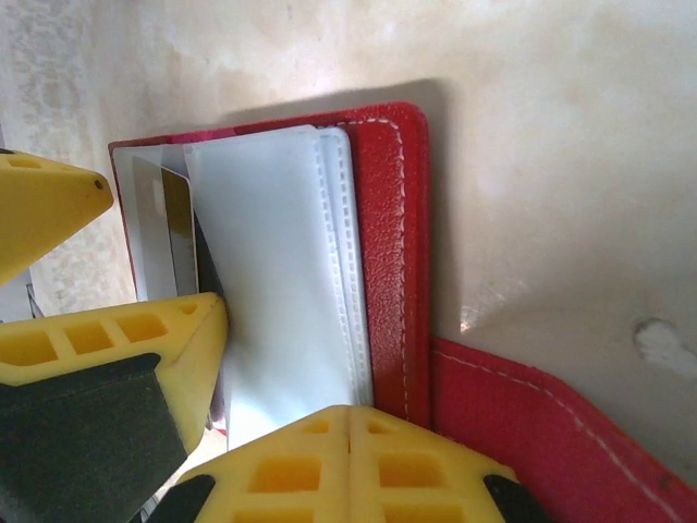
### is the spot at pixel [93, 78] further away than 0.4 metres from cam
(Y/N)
N.

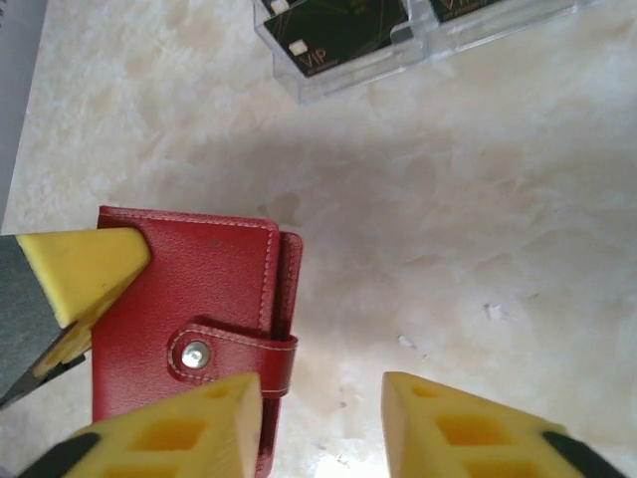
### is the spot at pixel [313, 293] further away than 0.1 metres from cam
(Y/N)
Y.

